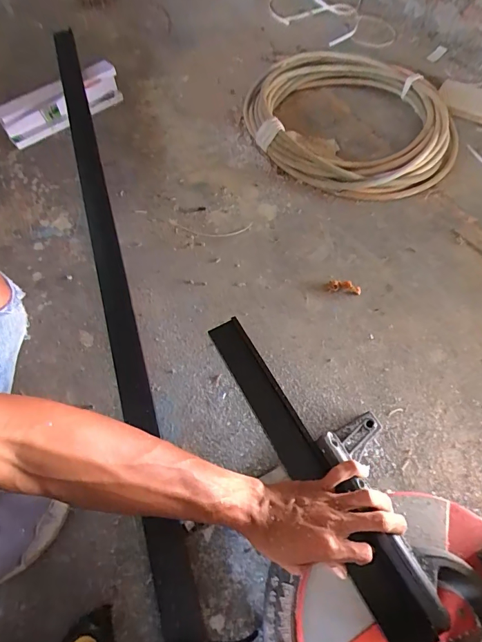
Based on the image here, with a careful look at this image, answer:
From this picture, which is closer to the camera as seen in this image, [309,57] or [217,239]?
[217,239]

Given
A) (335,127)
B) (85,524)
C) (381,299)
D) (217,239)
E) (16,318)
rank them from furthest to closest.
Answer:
1. (335,127)
2. (217,239)
3. (381,299)
4. (85,524)
5. (16,318)

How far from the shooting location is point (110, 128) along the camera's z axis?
3.111ft

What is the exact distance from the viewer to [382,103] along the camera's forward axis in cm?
90.3

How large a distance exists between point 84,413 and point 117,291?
0.427m

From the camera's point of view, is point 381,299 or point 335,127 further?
point 335,127

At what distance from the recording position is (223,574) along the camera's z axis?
0.491 meters

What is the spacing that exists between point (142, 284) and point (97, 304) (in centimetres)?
8.3

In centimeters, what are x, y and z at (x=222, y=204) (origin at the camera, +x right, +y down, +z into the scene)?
(-3.7, -23.3, 78.6)

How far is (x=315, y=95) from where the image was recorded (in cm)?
93.0

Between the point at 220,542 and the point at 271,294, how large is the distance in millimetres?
387

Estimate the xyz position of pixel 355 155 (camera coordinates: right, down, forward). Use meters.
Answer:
(0.235, -0.338, 0.801)

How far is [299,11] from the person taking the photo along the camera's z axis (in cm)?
96.8

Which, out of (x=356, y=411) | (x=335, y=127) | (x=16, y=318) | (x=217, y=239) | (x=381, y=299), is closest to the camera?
(x=16, y=318)

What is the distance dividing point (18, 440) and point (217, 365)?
0.361 metres

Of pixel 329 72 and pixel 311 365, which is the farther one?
pixel 329 72

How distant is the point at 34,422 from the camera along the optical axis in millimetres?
296

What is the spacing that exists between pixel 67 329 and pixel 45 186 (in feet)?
1.201

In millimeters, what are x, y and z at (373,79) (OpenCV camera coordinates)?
(291, -532, 863)

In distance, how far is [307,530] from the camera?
0.386 meters

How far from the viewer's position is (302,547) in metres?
0.385

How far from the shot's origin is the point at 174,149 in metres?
0.878

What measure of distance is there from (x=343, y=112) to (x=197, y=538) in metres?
0.943
